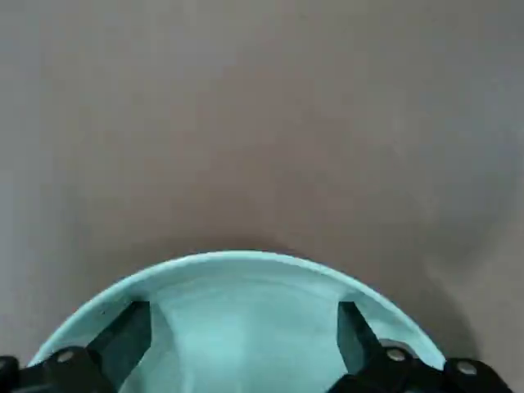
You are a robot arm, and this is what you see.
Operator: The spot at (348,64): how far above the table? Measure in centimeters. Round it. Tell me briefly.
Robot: It's 0cm up.
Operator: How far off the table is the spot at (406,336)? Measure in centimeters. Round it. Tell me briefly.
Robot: Its height is 3cm.
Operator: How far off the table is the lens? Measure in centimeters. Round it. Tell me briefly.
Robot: The camera is at 14cm.
